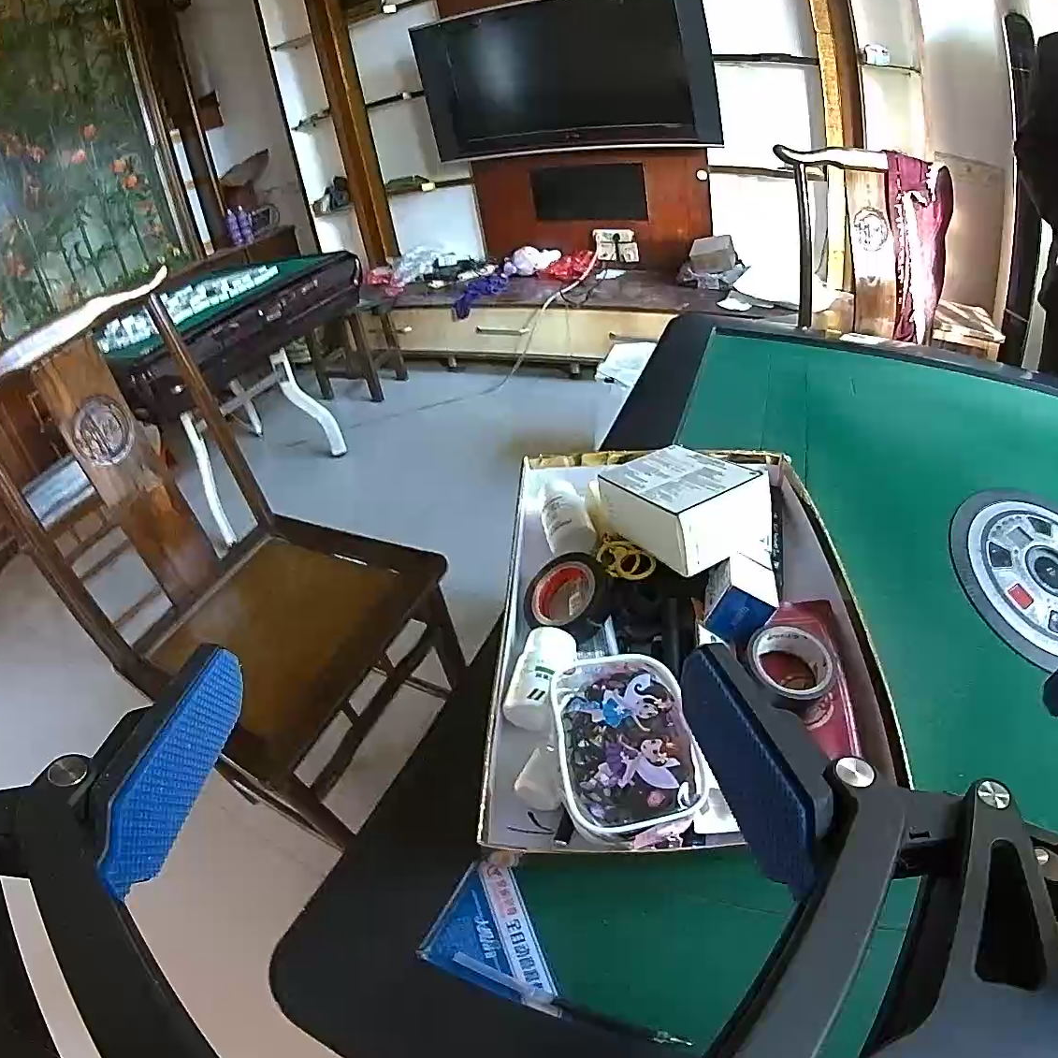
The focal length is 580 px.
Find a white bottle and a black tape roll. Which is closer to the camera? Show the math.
White bottle: at (548, 652), depth ≈ 30.6 cm
Black tape roll: at (570, 588), depth ≈ 34.9 cm
Depths: 30.6 < 34.9
Answer: white bottle
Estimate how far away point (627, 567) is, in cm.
35.4
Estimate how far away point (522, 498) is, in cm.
42.0
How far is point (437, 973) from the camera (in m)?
0.209
